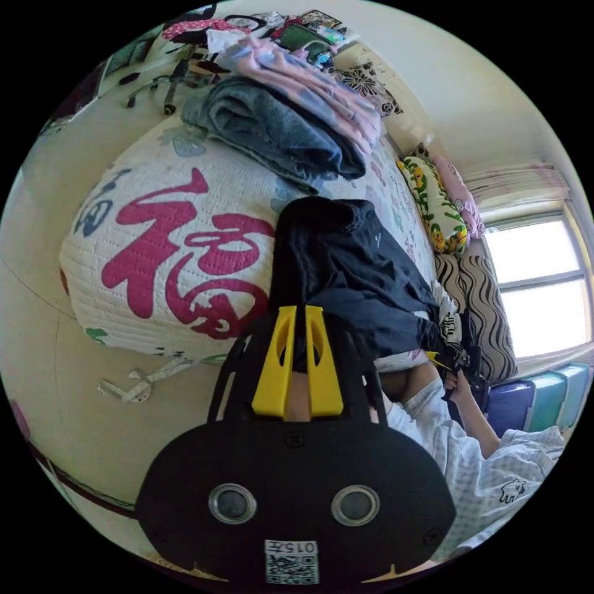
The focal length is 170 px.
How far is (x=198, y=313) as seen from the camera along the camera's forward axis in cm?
17.5

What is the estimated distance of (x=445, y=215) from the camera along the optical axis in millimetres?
1093

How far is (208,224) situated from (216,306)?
96mm

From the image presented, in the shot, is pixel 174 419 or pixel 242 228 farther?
pixel 174 419

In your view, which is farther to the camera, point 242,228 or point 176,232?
point 242,228

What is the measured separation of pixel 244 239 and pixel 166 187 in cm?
12.2

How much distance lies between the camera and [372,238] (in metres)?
0.417

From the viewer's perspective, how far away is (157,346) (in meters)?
0.185

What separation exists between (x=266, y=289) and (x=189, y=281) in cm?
9.7

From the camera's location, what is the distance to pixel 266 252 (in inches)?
9.08

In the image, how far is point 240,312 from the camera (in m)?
0.204

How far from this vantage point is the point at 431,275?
1.046 metres

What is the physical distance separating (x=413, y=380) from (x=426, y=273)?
0.624 metres

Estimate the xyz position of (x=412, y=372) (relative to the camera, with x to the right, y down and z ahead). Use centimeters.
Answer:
(56.6, 34.9, 72.9)

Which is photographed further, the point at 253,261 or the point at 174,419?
the point at 174,419

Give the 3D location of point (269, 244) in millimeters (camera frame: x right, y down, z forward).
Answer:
(-44, -84, 238)

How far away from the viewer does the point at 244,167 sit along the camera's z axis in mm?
225

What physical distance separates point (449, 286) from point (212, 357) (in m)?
1.790

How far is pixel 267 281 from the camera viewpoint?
0.227 m

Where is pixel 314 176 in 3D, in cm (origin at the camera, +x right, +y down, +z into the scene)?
(2.7, -24.2, 28.0)

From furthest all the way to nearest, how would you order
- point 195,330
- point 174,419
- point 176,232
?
point 174,419 → point 195,330 → point 176,232

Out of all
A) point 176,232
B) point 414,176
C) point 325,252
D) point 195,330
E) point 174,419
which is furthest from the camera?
point 414,176

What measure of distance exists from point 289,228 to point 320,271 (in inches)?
3.25
